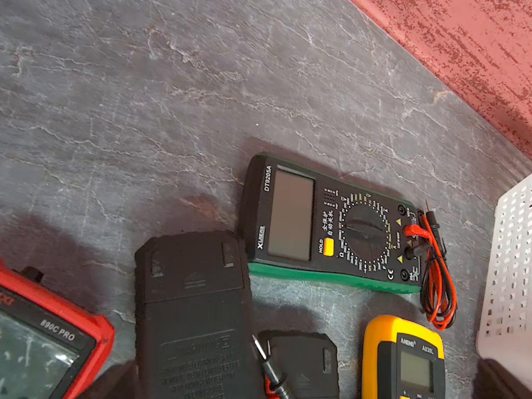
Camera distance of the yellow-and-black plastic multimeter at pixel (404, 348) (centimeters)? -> It's about 26.5 cm away.
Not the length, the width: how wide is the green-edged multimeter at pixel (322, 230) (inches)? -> About 3.1 in, judging by the image.
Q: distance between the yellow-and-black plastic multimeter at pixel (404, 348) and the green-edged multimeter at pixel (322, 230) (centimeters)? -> Just about 10.4 cm.
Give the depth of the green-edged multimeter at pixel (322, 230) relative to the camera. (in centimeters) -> Roughly 27.2 cm.
